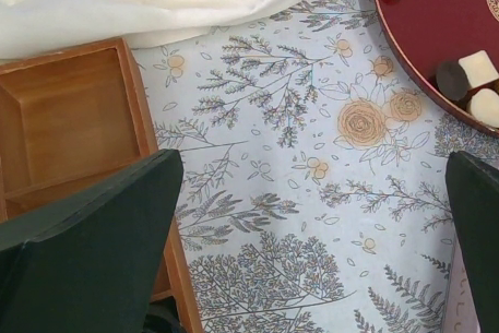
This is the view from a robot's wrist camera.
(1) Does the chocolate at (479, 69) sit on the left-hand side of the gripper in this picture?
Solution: no
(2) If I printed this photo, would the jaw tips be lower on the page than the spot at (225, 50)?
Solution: yes
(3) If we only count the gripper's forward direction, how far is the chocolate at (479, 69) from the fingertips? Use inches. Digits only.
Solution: 7.2
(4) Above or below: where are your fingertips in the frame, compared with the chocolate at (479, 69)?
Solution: below
